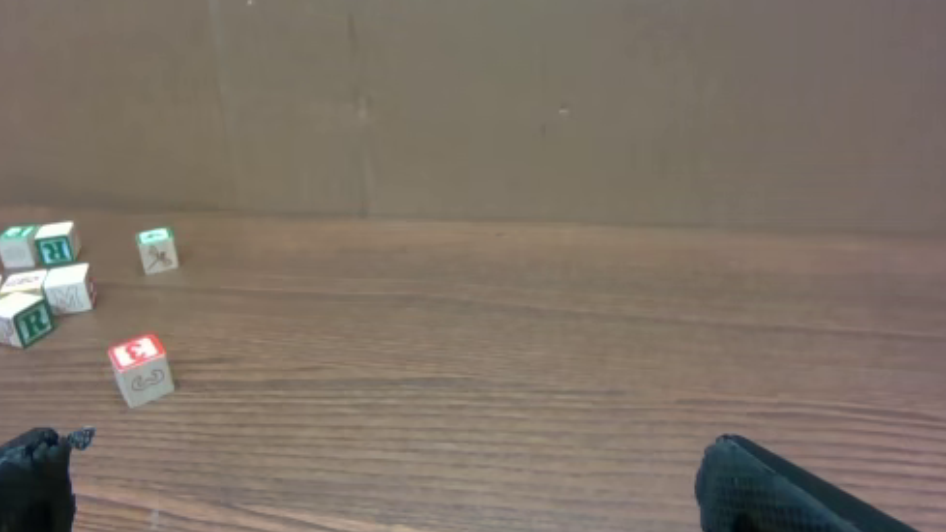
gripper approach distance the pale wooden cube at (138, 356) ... 255mm
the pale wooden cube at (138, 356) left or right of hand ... left
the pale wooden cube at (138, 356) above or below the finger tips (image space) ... above
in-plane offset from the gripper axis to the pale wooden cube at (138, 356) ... left by 168mm and down by 163mm
